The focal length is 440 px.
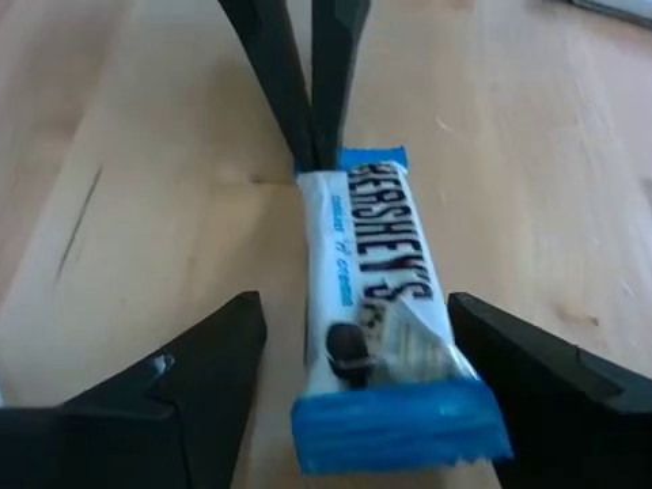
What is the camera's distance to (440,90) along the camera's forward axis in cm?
15.3

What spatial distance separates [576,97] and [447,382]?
0.13m

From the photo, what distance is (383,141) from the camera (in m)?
0.14

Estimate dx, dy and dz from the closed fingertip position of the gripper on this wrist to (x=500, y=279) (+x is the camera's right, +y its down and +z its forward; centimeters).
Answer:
(3.7, -0.8, 1.0)

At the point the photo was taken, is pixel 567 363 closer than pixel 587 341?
Yes

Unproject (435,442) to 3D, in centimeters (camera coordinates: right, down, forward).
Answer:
(1.7, 3.2, 7.1)

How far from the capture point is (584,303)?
11.8 cm

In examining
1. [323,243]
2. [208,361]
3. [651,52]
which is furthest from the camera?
[651,52]

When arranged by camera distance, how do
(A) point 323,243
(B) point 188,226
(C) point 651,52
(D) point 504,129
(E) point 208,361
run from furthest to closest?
(C) point 651,52
(D) point 504,129
(B) point 188,226
(A) point 323,243
(E) point 208,361

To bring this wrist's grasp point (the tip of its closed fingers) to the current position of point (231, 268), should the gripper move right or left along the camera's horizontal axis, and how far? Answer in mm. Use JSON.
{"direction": "left", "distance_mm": 34}

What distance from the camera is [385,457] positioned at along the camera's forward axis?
0.07 meters

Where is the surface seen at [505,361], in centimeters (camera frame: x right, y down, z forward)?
(3.4, 2.2, 8.5)

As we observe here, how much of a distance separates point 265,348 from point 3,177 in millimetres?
92

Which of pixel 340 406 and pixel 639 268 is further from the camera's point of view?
pixel 639 268

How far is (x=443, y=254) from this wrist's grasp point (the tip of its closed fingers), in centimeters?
3.0

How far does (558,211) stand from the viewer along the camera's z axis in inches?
5.18

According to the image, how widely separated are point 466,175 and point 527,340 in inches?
2.59

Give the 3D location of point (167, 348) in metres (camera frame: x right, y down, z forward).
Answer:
(-0.027, 0.018, 0.076)

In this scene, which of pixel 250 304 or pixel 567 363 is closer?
pixel 567 363

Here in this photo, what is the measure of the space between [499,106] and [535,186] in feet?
0.11

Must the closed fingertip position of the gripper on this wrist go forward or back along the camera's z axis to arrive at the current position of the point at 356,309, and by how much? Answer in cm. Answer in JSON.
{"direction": "back", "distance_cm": 2.6}

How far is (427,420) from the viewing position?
7.1cm

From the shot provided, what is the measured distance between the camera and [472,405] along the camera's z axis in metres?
0.07

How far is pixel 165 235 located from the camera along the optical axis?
0.394ft

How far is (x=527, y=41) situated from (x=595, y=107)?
0.04 meters

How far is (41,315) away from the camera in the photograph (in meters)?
0.11

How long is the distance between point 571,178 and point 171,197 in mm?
121
